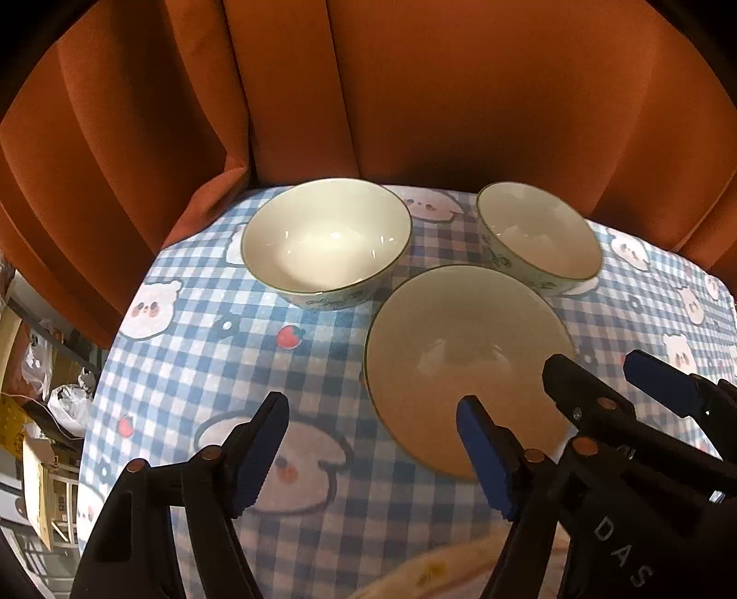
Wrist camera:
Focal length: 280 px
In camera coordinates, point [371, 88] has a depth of 8 inches.
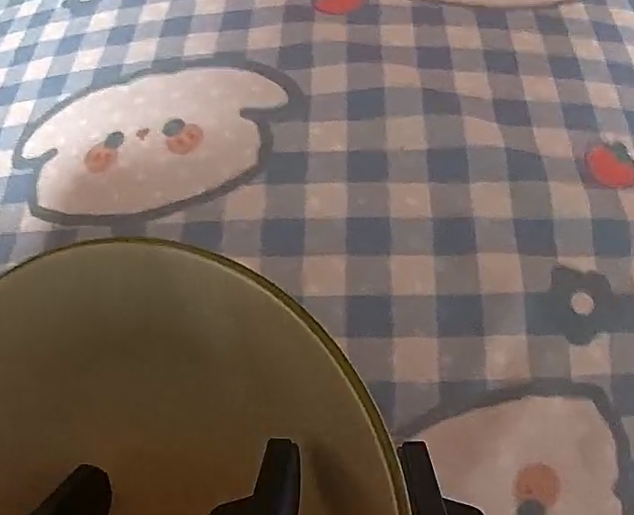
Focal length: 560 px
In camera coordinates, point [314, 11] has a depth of 9 inches.
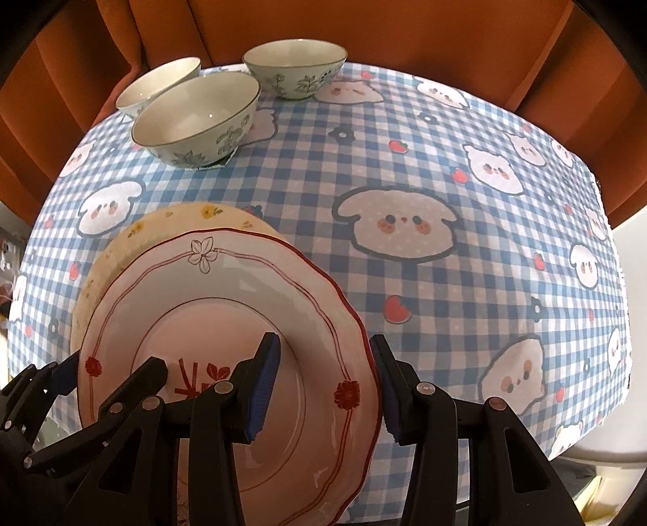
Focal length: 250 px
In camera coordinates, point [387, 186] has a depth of 9 inches.
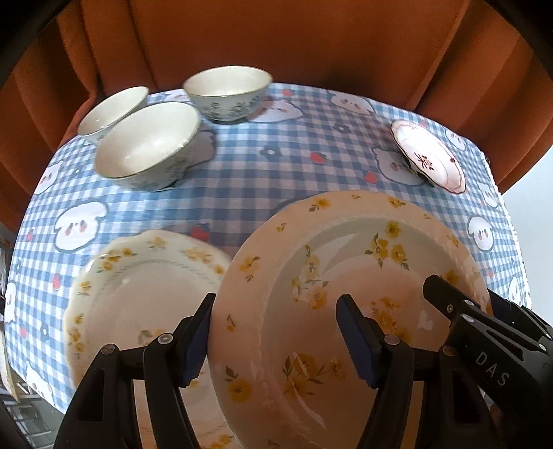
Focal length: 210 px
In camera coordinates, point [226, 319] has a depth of 4 inches.
